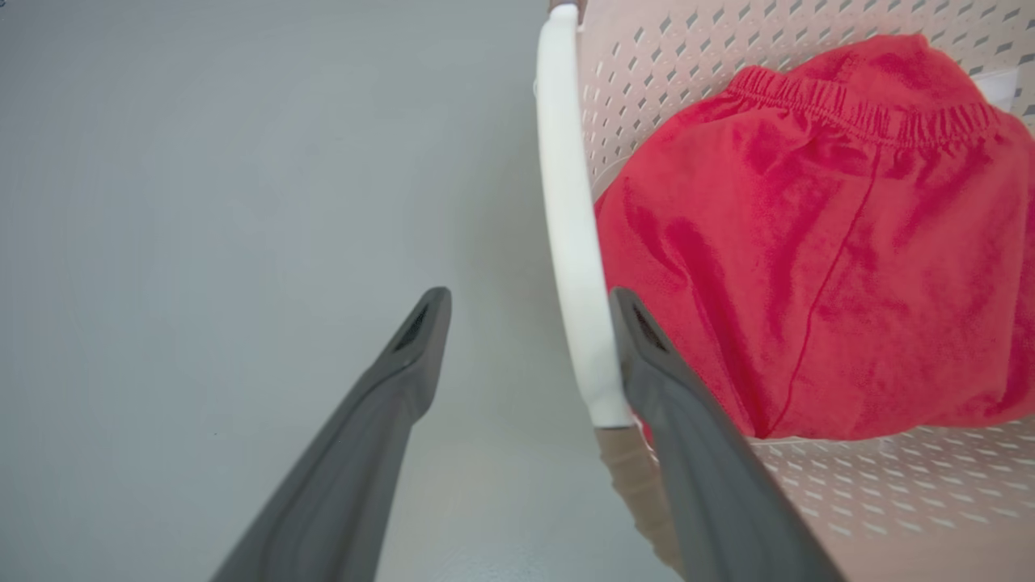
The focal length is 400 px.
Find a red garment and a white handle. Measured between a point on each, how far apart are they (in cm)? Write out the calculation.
Red garment: pixel (817, 208), depth: about 16.9 cm
White handle: pixel (566, 180), depth: about 9.2 cm
Offset across the image: about 12.0 cm
Depth offset = 16.9 - 9.2 = 7.7 cm
Total distance = sqrt(offset across the image^2 + depth offset^2) = sqrt(12.0^2 + 7.7^2) = 14.3 cm
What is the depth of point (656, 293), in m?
0.188
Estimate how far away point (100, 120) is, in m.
0.281
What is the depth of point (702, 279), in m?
0.181
